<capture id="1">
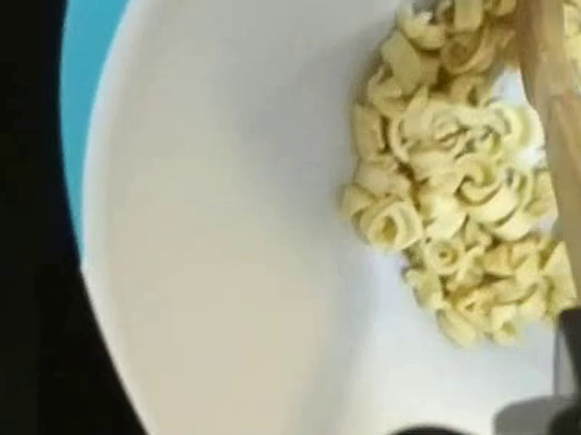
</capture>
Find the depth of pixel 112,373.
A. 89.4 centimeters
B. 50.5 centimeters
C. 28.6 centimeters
B
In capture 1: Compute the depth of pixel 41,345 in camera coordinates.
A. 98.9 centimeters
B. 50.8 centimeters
B
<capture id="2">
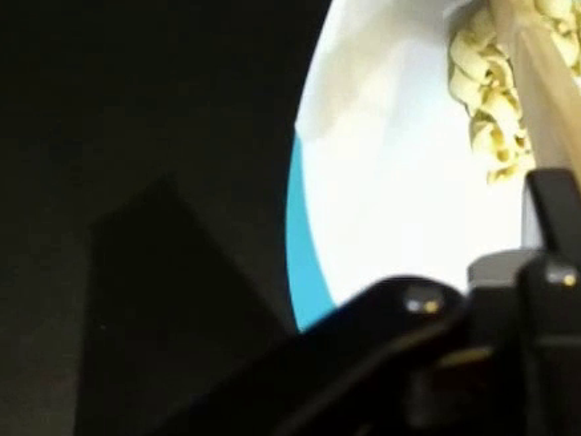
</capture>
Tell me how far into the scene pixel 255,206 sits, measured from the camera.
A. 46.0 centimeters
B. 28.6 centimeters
A
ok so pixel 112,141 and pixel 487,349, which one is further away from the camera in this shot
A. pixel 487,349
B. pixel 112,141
B
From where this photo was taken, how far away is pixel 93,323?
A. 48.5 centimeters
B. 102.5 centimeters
A
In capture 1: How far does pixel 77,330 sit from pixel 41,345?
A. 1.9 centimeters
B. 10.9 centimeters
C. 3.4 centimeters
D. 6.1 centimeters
A
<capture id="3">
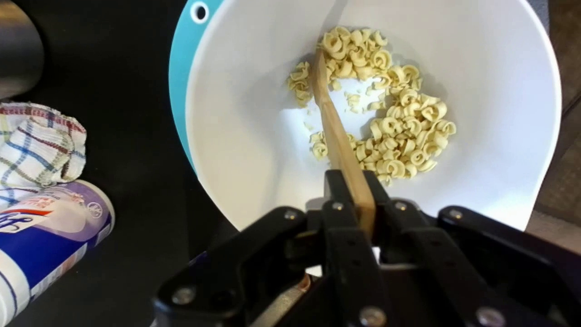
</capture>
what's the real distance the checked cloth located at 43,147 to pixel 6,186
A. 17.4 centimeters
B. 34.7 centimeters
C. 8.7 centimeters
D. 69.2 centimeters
C
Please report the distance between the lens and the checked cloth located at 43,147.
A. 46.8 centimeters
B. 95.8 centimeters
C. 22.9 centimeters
A
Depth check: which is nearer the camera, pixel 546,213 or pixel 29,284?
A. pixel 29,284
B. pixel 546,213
A
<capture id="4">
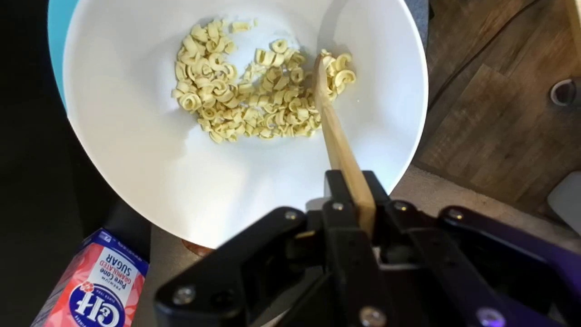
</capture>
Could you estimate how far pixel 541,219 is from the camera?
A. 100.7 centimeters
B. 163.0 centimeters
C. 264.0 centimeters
B
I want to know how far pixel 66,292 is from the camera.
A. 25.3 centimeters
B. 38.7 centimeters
B
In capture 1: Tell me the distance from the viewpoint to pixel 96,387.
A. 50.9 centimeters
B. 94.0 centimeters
A
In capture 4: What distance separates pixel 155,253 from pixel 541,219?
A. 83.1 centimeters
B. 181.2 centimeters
B
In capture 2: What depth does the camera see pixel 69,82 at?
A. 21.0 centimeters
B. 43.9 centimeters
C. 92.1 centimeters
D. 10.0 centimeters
B
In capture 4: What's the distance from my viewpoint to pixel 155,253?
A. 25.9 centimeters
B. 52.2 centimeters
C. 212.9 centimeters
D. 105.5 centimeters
B
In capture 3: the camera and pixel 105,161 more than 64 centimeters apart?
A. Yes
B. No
B
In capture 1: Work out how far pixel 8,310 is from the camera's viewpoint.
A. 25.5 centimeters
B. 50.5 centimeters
B
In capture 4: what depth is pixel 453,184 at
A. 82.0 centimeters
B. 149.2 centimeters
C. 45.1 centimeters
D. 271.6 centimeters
B
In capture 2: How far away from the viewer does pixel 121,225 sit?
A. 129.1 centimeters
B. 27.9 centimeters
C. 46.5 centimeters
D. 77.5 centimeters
C
